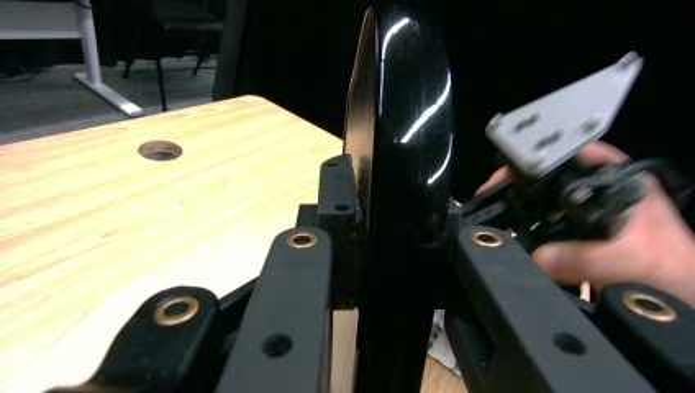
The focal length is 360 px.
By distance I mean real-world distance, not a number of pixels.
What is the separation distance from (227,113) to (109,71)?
1988 millimetres

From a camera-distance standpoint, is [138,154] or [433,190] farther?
[138,154]

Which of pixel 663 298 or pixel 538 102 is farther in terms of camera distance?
pixel 538 102

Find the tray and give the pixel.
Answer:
[405, 115]

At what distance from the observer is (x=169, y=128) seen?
48.7 centimetres

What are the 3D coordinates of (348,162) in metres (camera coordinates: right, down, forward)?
(0.000, -0.011, 0.119)

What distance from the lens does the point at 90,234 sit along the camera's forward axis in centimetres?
31.1

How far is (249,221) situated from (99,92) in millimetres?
1894

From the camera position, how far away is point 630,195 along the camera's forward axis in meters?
0.168

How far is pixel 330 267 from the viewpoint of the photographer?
0.224 feet

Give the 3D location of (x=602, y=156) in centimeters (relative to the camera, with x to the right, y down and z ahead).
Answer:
(14.7, -2.4, 20.3)

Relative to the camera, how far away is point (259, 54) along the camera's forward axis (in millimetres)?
1454

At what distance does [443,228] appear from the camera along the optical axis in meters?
0.076

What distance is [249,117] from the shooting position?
57.9 cm

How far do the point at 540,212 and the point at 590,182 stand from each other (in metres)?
0.046

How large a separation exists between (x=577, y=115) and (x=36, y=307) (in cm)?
36.5

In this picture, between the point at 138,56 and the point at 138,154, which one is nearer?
the point at 138,154

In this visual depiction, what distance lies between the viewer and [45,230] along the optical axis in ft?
0.992
